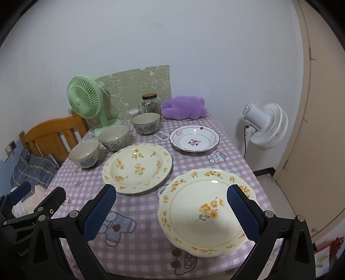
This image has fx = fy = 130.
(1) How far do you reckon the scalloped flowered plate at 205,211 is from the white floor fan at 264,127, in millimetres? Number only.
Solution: 594
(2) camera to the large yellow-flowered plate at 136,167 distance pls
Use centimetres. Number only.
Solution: 39.6
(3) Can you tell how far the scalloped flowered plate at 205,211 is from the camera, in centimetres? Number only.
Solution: 26.0
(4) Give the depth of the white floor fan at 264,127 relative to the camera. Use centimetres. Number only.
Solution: 58.7
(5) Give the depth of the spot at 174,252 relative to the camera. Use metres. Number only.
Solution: 0.194
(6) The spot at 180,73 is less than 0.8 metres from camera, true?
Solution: yes
